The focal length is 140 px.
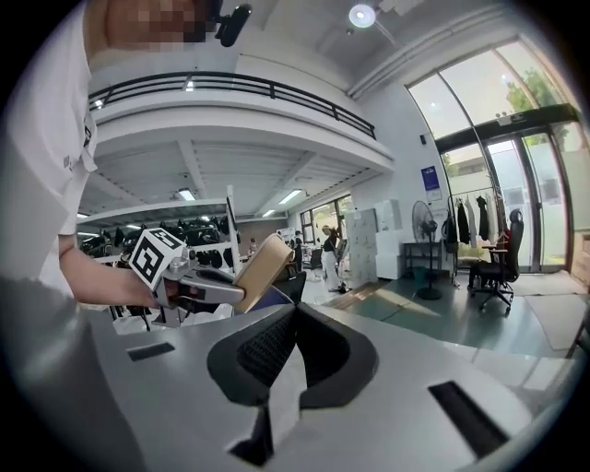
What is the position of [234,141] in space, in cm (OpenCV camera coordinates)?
(-90.8, -140.2, 174.0)

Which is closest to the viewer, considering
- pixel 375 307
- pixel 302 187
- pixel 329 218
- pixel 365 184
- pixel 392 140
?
pixel 375 307

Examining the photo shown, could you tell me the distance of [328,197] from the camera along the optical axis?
4665mm

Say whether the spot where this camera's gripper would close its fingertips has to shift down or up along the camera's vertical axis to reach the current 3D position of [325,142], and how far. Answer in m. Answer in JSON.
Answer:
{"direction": "up", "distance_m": 1.400}

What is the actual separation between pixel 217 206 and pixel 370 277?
11.168ft

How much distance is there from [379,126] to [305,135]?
2.615 meters

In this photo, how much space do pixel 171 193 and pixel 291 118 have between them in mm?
3121

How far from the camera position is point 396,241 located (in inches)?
96.92

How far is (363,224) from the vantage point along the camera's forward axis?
3.142m

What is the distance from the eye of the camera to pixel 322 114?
5.518ft

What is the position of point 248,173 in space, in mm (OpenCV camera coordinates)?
(-1022, -1340, 2774)

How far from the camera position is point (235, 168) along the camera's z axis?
2451 mm

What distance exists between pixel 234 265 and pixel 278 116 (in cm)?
185.2

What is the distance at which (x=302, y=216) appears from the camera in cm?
525.5

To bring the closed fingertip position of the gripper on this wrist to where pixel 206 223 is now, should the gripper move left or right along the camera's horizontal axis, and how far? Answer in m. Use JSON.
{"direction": "left", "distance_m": 0.883}

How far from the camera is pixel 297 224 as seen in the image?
530.1 centimetres

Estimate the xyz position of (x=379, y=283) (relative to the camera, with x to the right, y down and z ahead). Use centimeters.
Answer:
(183.5, 104.9, 271.2)

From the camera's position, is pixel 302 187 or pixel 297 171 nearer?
pixel 297 171

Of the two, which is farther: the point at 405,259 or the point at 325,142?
the point at 405,259

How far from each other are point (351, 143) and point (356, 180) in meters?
1.631

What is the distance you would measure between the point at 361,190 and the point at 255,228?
12.863ft

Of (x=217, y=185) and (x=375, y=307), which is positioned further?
(x=217, y=185)

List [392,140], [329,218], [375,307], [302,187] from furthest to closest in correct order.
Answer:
[329,218] → [302,187] → [392,140] → [375,307]

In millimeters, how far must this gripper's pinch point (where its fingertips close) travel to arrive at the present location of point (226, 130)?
1877

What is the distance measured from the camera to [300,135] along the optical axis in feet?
5.208

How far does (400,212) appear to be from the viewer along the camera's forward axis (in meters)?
2.687

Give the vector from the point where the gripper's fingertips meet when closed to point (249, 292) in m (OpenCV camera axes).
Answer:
(-0.070, 0.042, 0.110)
